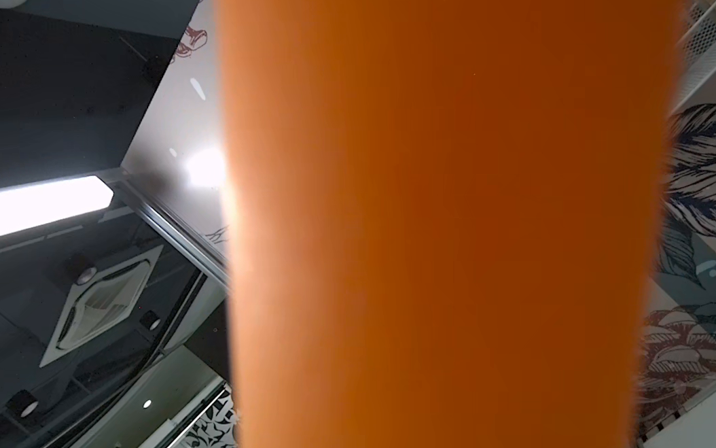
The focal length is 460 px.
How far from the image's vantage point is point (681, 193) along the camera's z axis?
0.630m

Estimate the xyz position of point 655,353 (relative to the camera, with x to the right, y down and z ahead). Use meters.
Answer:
(0.477, 0.192, 0.682)

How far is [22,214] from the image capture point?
0.666 m

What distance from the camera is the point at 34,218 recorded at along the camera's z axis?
676 mm

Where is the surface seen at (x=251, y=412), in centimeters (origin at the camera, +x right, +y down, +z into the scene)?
(-1.5, 2.5, 6.3)

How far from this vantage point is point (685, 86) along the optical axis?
0.525 metres

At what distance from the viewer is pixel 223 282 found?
0.857 m

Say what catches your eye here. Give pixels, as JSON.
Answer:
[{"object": "paper", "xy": [441, 224]}]

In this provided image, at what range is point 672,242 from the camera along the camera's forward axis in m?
0.645

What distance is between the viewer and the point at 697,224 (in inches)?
24.82

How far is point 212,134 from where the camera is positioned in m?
0.836
